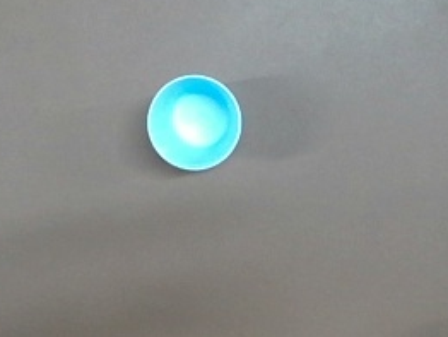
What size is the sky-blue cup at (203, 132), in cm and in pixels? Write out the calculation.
Actual size ≈ 8.3 cm
Edges: (160, 89), (228, 157)
Size in the image = sqrt((228 - 160)^2 + (157 - 89)^2) = 96 px
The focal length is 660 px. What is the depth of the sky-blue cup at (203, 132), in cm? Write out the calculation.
Distance = focal length * actual size / size in the image = 660 * 8.3 / 96 = 57.1 cm
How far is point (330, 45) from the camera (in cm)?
60.2
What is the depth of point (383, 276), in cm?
64.0
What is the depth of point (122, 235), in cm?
64.1
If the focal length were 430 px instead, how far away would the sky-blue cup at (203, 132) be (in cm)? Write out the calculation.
Distance = focal length * actual size / size in the image = 430 * 8.3 / 96 = 37.2 cm
